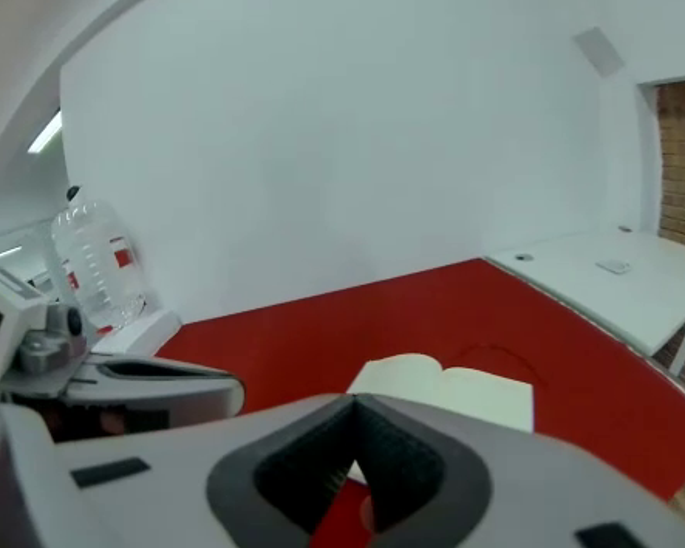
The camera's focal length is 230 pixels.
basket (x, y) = not in frame
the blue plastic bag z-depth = not in frame
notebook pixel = (447, 389)
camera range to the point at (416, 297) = 63.4 cm
